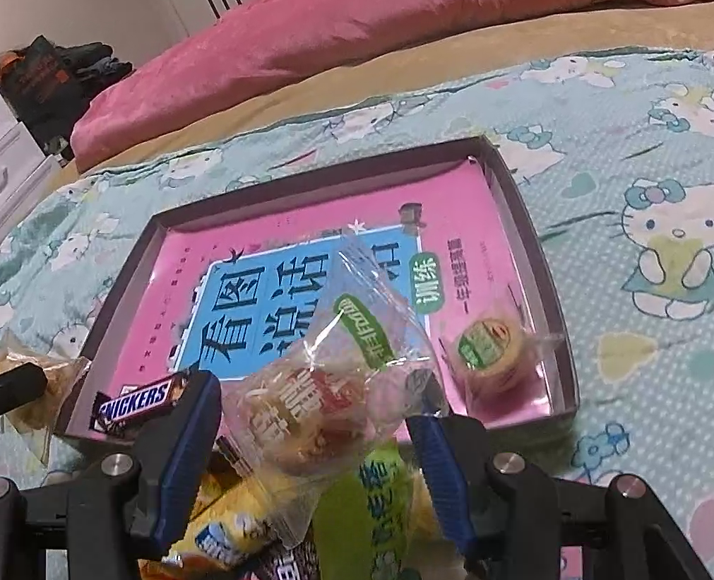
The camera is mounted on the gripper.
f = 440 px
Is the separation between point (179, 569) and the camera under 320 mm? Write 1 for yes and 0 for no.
1
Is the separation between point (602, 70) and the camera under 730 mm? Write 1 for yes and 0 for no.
1
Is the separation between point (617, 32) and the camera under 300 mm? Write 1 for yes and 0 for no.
0
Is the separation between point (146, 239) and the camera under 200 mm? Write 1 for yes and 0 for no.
0
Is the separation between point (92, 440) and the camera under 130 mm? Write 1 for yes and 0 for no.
0
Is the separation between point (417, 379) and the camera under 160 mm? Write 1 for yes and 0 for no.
1
